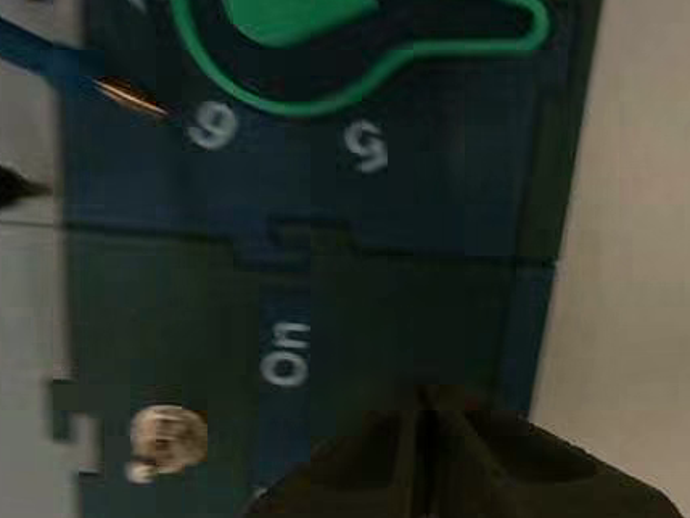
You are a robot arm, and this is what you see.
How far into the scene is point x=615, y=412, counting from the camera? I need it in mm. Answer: 266 millimeters.
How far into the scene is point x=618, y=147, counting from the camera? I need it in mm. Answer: 238 millimeters.
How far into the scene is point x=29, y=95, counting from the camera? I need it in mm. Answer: 148 millimeters.
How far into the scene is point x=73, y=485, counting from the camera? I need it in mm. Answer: 174 millimeters.
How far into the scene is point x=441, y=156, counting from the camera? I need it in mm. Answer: 151 millimeters.
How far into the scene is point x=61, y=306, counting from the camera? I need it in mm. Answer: 161 millimeters.
